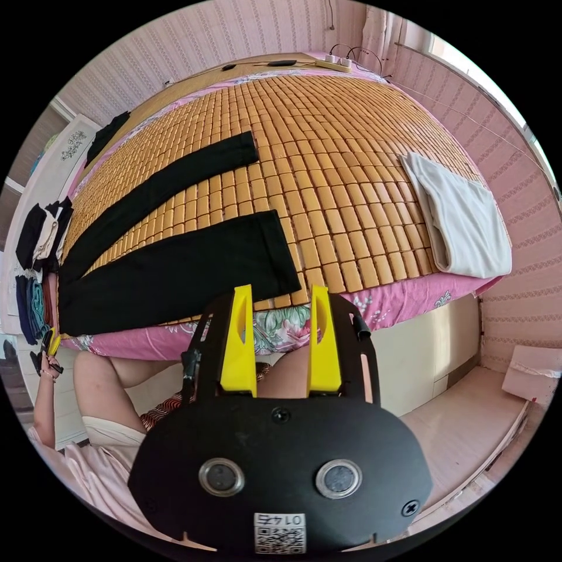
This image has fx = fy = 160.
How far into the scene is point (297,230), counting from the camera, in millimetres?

215 millimetres

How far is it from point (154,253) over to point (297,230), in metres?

0.241 metres

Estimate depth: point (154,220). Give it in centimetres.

24.4 centimetres

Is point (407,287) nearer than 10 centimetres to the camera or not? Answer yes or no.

no

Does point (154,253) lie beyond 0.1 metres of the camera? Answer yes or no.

yes

